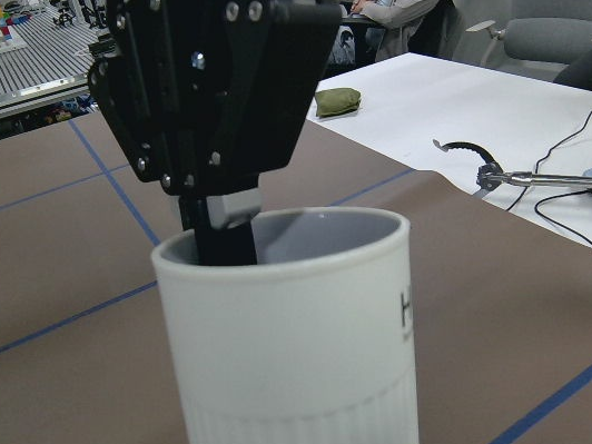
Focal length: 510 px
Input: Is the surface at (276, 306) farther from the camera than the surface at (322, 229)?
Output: No.
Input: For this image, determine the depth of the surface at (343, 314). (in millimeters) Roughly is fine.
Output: The scene depth at the surface at (343, 314) is 147 mm.
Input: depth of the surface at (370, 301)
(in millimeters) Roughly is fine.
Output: The z-distance from the camera to the surface at (370, 301) is 151 mm.
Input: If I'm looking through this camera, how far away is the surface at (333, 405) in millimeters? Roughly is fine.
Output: The depth of the surface at (333, 405) is 151 mm.
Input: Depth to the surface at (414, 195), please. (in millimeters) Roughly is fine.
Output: The distance between the lens and the surface at (414, 195) is 743 mm.
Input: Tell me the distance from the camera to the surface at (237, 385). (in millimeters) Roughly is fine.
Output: The surface at (237, 385) appears at a camera distance of 151 mm.
